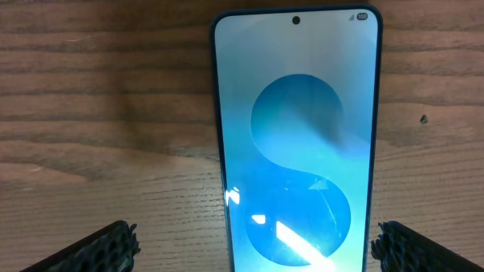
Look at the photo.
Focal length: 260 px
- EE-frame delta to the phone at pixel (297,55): Right by 20 mm, up by 57 mm, forward by 50 mm
